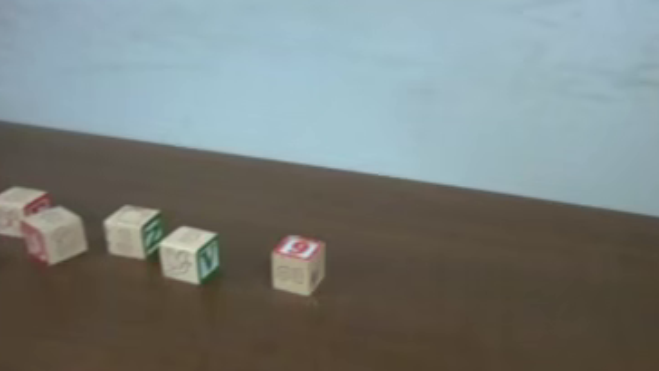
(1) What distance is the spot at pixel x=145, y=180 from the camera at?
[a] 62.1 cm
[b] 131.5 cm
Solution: [a] 62.1 cm
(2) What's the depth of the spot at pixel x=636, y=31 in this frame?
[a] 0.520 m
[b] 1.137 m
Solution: [a] 0.520 m
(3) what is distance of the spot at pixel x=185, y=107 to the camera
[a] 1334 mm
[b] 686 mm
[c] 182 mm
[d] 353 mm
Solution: [b] 686 mm
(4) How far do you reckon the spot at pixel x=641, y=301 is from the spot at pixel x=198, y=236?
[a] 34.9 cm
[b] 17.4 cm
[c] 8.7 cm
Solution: [a] 34.9 cm
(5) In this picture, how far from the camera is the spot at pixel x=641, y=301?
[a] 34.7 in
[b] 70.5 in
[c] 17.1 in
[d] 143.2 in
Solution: [c] 17.1 in
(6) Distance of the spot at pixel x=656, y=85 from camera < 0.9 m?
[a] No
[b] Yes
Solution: [b] Yes
